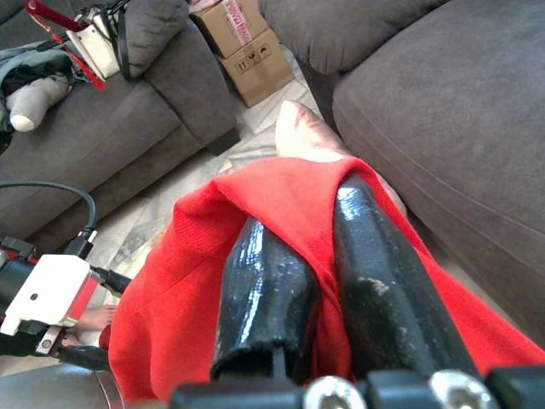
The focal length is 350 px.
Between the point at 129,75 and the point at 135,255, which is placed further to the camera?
the point at 135,255

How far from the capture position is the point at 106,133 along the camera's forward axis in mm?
1121

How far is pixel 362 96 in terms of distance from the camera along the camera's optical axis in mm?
577

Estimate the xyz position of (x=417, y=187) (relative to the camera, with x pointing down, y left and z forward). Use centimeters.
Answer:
(-1.3, -21.2, 49.9)

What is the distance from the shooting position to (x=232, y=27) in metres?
1.27

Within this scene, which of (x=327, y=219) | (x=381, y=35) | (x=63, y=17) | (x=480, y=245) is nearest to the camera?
(x=327, y=219)

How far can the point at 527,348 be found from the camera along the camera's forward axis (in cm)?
8.9

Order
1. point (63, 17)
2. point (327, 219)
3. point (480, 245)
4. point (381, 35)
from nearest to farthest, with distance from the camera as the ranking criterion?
1. point (327, 219)
2. point (480, 245)
3. point (381, 35)
4. point (63, 17)

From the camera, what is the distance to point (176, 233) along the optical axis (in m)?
0.10

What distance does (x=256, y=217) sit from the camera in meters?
0.07

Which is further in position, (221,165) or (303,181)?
(221,165)

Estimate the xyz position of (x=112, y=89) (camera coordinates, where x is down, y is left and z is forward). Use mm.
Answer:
(-346, 516, 1111)

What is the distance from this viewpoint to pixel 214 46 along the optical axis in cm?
131.6

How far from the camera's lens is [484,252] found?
42.6 centimetres

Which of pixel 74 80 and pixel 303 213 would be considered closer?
pixel 303 213

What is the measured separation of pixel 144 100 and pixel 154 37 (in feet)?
0.67

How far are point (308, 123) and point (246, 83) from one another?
2.396 feet

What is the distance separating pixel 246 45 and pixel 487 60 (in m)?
1.05

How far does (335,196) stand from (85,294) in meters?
0.20

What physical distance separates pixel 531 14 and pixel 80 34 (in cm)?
117.4

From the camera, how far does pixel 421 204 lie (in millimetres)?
515

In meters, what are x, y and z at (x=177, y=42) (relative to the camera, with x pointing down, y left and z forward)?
(-0.474, 0.290, 1.052)

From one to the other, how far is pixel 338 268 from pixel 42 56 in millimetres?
1459
